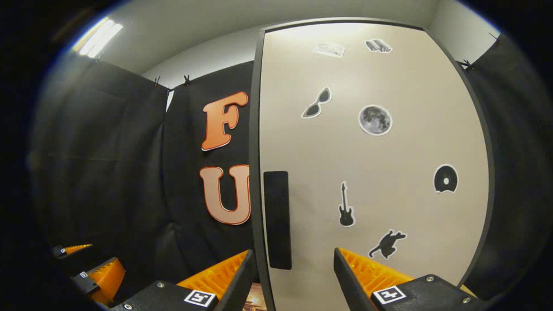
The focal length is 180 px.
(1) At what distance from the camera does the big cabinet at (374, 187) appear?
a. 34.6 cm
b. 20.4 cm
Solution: b
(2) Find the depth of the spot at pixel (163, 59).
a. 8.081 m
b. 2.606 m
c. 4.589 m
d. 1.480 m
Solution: d
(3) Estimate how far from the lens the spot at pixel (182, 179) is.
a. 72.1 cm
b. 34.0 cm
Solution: a
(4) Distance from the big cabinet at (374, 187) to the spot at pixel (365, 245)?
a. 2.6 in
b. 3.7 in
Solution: b
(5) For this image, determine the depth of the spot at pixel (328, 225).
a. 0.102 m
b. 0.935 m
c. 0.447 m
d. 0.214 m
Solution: d
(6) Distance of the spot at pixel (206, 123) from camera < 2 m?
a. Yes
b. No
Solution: a
